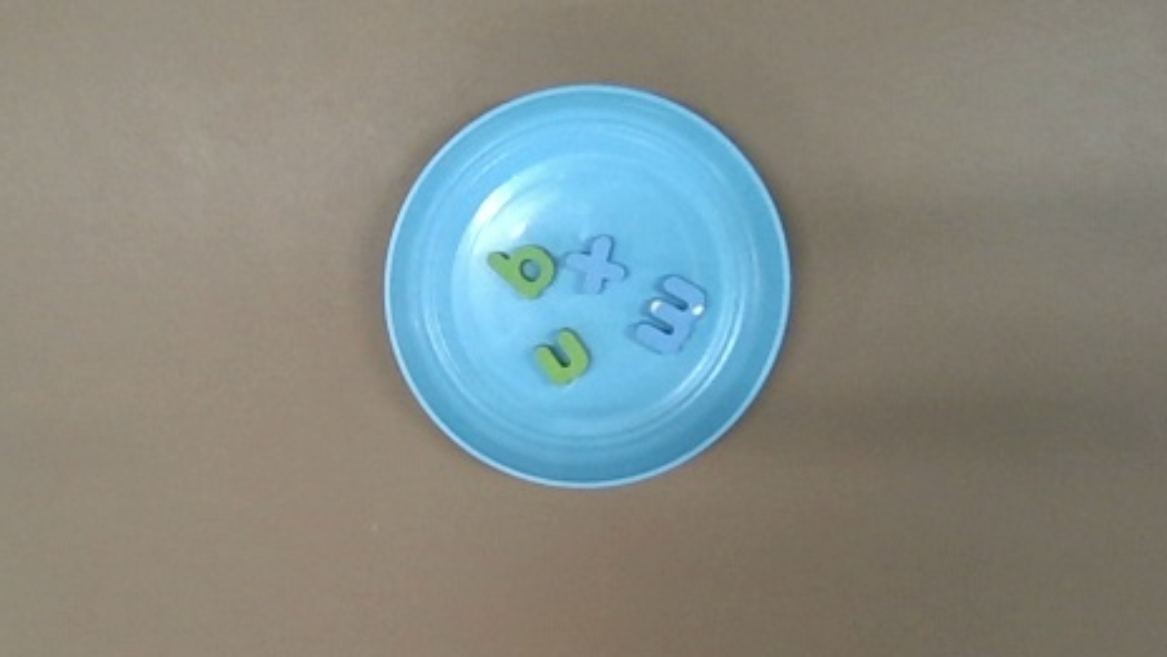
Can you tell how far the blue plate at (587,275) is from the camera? Its depth is about 49.6 cm.
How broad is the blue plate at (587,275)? Roughly 19.8 cm.
